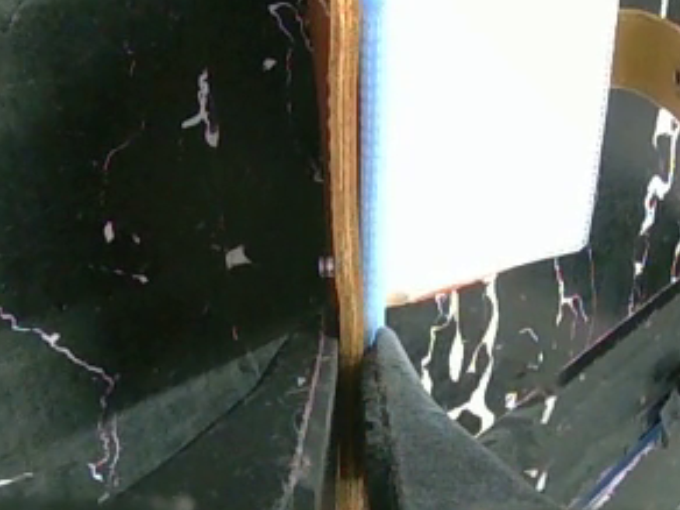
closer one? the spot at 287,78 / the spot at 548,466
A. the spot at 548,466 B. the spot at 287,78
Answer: B. the spot at 287,78
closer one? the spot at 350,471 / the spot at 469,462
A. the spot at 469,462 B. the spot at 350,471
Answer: A. the spot at 469,462
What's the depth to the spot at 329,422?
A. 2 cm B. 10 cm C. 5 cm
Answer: B. 10 cm
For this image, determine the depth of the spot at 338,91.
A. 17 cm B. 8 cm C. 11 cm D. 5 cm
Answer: C. 11 cm
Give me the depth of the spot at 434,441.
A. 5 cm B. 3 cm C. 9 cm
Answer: C. 9 cm
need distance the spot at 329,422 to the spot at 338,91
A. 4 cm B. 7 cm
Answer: A. 4 cm
